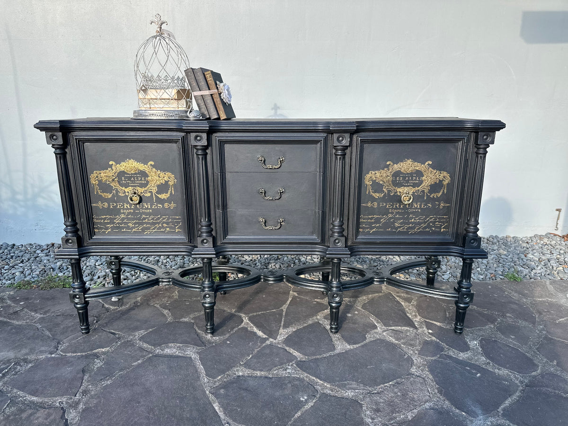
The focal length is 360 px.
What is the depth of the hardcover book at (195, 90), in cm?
234.2
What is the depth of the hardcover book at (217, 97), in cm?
234.8
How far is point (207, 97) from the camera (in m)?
2.33
